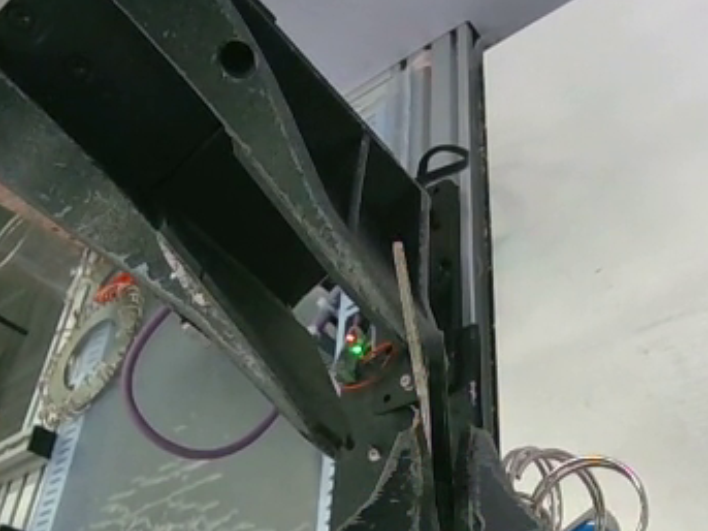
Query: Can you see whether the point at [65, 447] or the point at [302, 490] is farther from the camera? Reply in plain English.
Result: The more distant is the point at [65, 447].
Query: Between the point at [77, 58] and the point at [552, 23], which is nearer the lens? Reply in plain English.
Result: Closer: the point at [77, 58]
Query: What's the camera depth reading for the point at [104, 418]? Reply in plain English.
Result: 803mm, roughly.
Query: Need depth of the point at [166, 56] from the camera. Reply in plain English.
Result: Depth: 202mm.
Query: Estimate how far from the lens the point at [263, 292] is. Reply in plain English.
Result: Looks like 215mm.
